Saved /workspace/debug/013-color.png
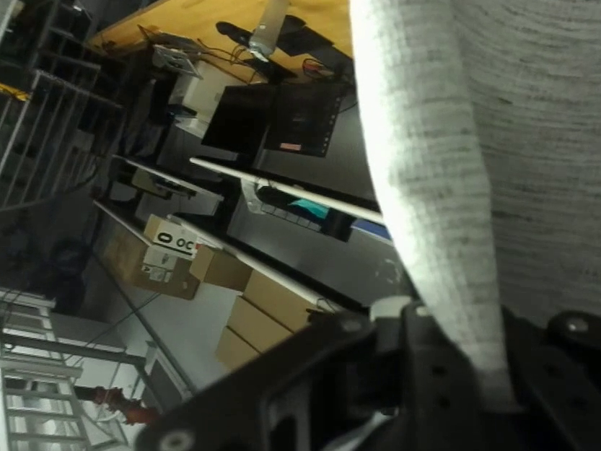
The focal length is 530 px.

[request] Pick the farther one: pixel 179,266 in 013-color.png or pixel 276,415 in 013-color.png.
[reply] pixel 179,266 in 013-color.png
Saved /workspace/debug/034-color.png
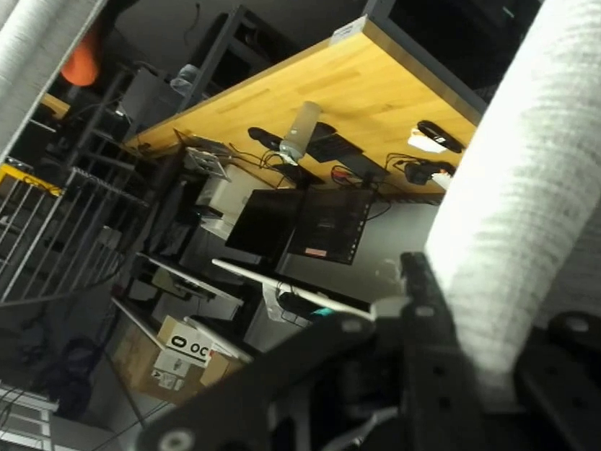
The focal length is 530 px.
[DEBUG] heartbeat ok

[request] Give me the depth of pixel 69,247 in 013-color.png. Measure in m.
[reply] about 4.37 m
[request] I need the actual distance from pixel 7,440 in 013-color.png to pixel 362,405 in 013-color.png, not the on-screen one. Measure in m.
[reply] about 2.51 m
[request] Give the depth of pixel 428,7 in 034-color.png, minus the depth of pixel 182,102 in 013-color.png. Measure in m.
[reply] -1.53 m
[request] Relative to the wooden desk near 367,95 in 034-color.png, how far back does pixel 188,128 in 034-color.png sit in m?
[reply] about 1.27 m
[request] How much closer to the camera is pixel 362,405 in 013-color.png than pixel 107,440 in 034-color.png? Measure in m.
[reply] 3.47 m
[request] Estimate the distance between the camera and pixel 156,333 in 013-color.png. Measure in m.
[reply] about 3.61 m
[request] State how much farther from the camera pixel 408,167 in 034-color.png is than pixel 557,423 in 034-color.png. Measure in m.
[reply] about 1.90 m
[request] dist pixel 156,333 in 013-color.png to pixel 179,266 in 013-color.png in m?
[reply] about 0.59 m
